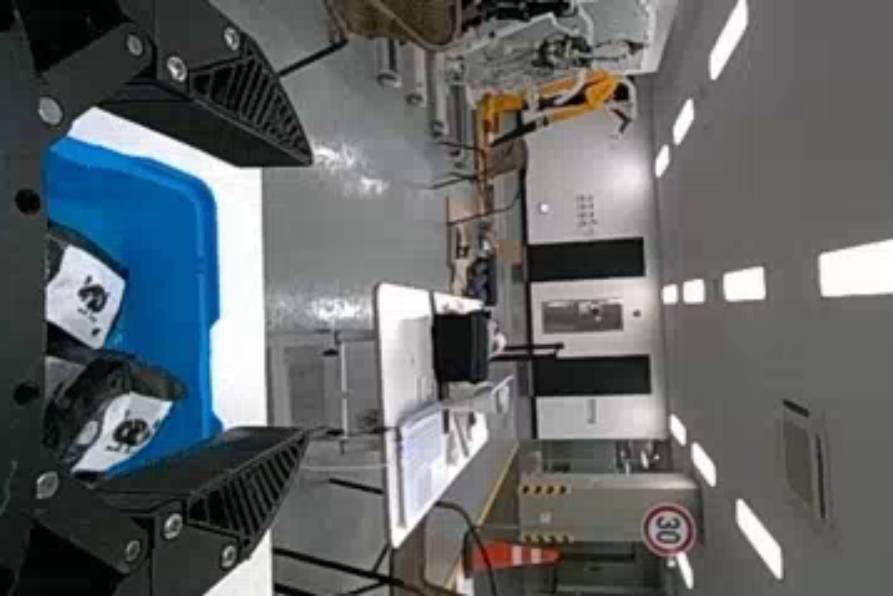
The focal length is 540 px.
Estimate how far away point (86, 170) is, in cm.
38.2
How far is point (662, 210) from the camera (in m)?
8.723
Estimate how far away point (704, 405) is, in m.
6.765
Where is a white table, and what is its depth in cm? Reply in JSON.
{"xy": [240, 250], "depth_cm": 62.5}
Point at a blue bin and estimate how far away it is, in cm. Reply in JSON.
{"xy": [205, 250], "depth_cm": 45.4}
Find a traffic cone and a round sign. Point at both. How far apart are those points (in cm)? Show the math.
Traffic cone: pixel (512, 554), depth ≈ 482.1 cm
Round sign: pixel (667, 529), depth ≈ 488.0 cm
Difference across the image ≈ 141.9 cm
Depth difference = 488.0 − 482.1 = 5.9 cm
Straight-line distance = √(difference across the image² + depth difference²) = √(141.9² + 5.9²) = 142.0 cm
